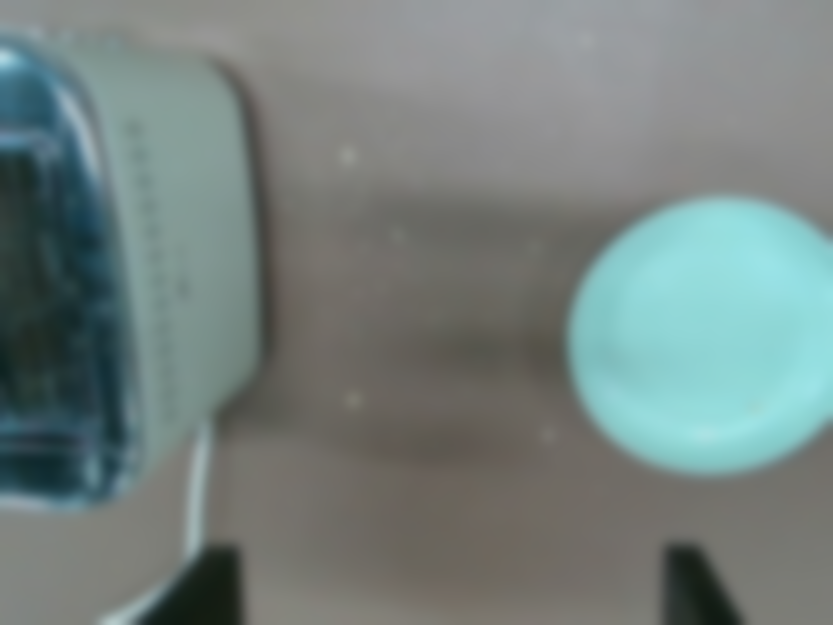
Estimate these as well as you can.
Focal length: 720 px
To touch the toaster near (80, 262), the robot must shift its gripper one hundred ninety-two millimetres to the left, sixty millimetres up and one hundred eighty-three millimetres forward.
